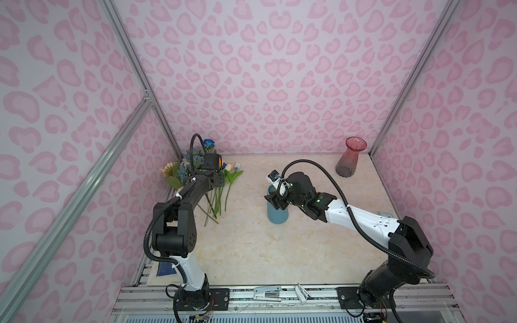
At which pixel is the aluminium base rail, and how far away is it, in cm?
(307, 304), 73.8 cm
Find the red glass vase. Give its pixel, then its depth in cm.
(346, 165), 106.2 cm
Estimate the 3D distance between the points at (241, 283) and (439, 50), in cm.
119.8
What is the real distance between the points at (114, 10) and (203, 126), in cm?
54.1
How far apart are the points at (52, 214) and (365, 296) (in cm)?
94.1
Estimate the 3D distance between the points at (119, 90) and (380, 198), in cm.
127.1
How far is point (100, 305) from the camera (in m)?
0.678
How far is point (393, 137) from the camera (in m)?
1.080
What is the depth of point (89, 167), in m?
0.645
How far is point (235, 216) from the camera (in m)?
0.966
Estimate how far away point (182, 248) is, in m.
0.494
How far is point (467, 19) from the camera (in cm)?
67.4
